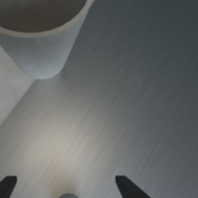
(1) Can you tell me the distance from the gripper's fingers to the cup?
[1] 12 inches [2] 6 inches [3] 23 inches [4] 3 inches
Solution: 2
